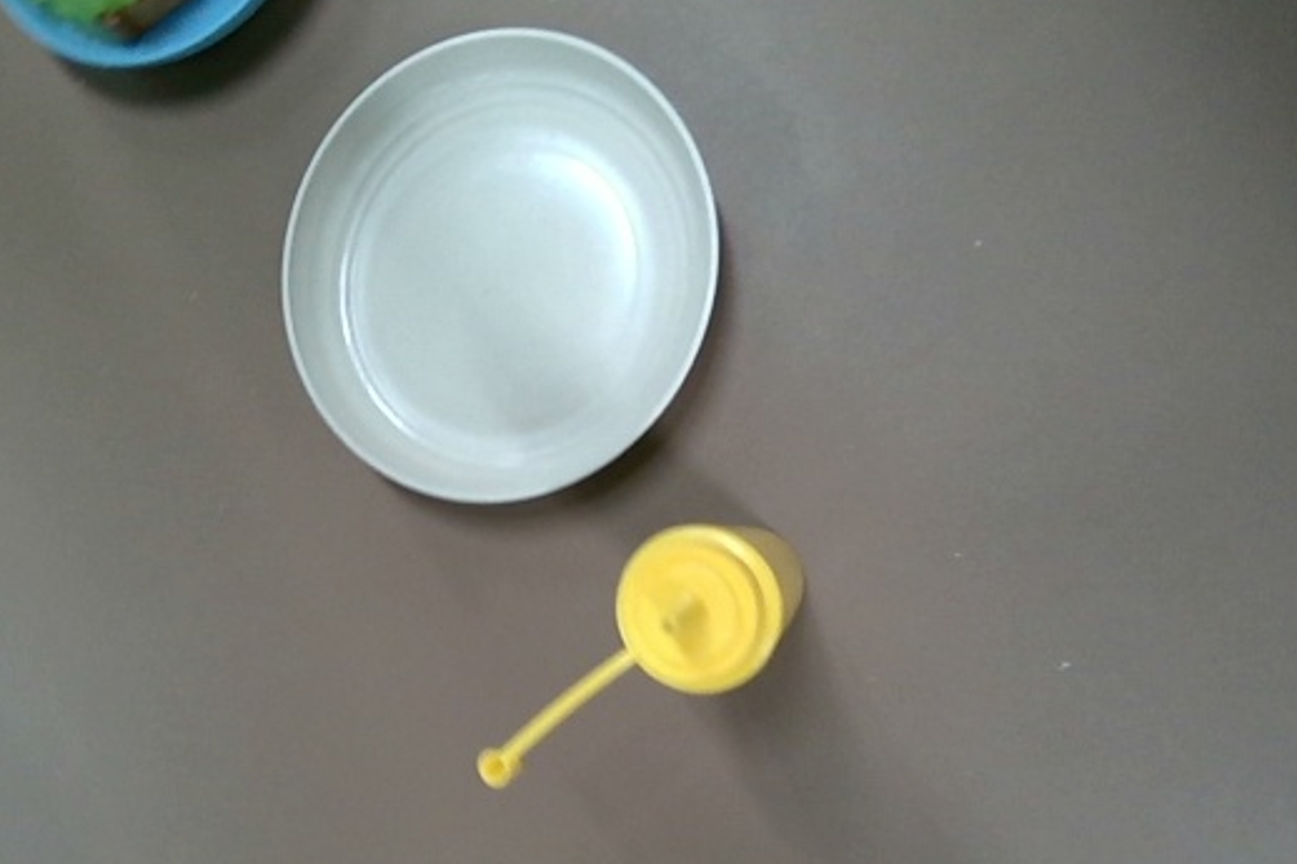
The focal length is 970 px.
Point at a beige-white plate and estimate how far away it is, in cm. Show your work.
Pixel: (502, 264)
Endpoints: (374, 469), (627, 63)
Size in the image = sqrt((627 - 374)^2 + (469 - 63)^2) = 478 px
True size: about 19.8 cm
Distance = focal length * true size / size in the image = 970 * 19.8 / 478 = 40.2 cm
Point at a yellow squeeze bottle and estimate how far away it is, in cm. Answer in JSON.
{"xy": [707, 607], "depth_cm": 26.3}
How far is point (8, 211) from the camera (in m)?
0.507
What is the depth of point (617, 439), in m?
0.401
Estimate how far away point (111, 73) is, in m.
0.486
